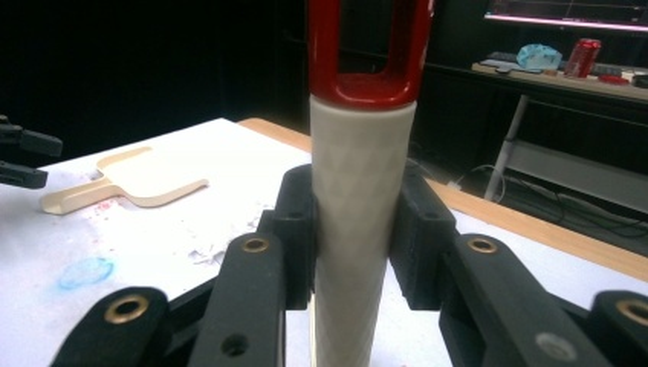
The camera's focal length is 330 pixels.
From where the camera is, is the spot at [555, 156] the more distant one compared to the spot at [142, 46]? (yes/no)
yes
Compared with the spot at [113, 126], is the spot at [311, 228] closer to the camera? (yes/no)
yes
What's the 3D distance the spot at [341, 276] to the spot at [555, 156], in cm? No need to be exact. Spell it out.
one hundred seventy-five centimetres
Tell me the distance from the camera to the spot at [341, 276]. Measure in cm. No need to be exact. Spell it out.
nine centimetres
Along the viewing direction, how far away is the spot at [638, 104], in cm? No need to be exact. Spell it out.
eighty-six centimetres
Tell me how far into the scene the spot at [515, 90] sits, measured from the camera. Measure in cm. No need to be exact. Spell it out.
one hundred three centimetres
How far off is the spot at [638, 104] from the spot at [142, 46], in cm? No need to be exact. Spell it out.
one hundred fifty-five centimetres
